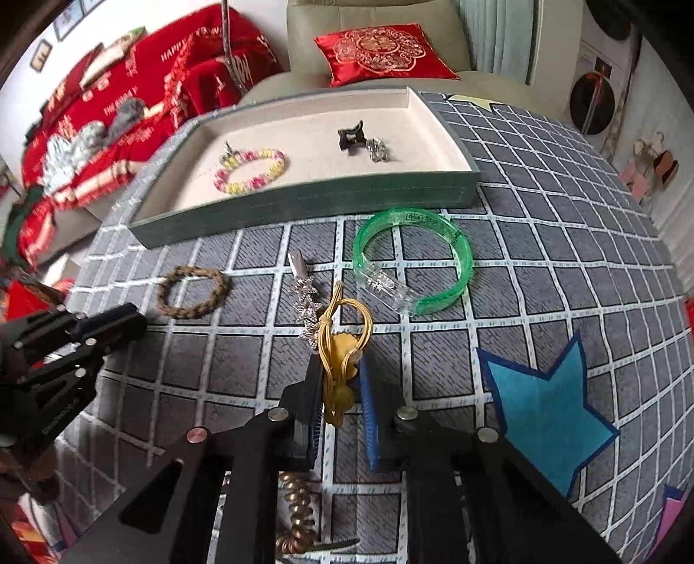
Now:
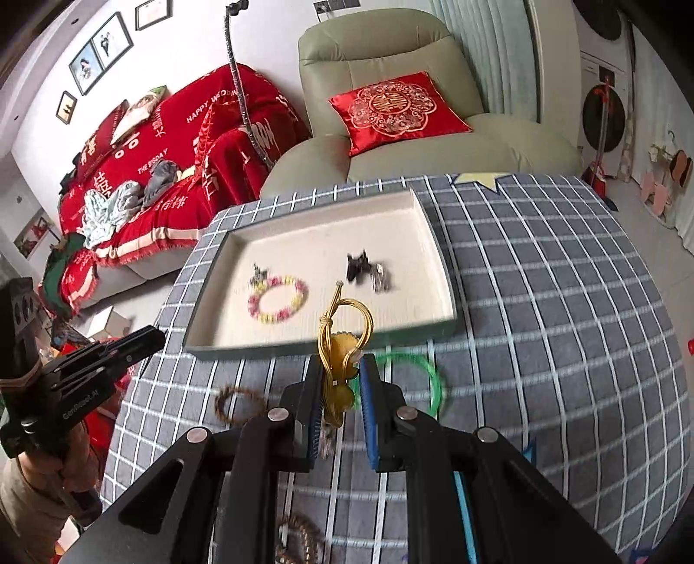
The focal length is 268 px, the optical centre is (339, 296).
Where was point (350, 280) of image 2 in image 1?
[342, 149]
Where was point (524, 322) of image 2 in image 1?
[540, 211]
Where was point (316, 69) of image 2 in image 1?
[305, 11]
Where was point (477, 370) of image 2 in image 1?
[503, 245]
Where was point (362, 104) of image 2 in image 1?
[349, 43]
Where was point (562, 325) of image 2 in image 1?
[577, 223]
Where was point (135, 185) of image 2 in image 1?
[100, 125]
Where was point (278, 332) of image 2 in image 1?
hidden
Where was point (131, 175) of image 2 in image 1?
[96, 116]
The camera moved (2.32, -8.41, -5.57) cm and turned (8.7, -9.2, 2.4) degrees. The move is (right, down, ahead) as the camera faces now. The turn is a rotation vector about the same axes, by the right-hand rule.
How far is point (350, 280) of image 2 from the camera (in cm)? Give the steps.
Match in image 1: (342, 149)
Lens distortion: too large to triangulate
Depth by eye ≈ 29.2 cm
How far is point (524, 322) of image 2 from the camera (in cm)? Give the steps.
Match in image 1: (540, 211)
Lens distortion: too large to triangulate
Depth by eye ≈ 21.3 cm
